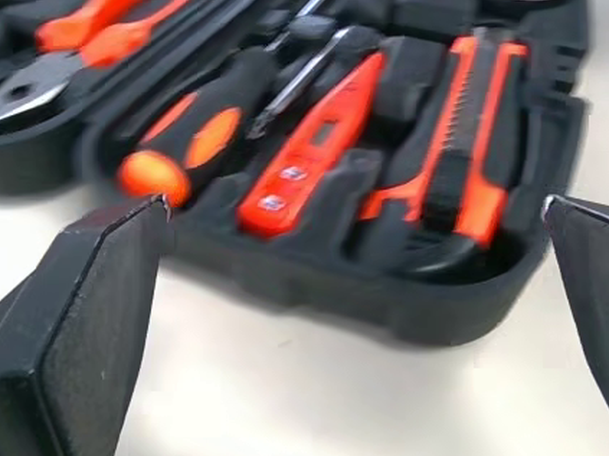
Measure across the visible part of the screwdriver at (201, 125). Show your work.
Actual size ~ 2.5 cm
Opposite edges: (176, 103), (229, 150)
Size in pixels = sqrt((229 - 176)**2 + (150 - 103)**2) = 71 px
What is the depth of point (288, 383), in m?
0.14
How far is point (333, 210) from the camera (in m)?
0.16
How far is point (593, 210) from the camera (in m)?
0.09
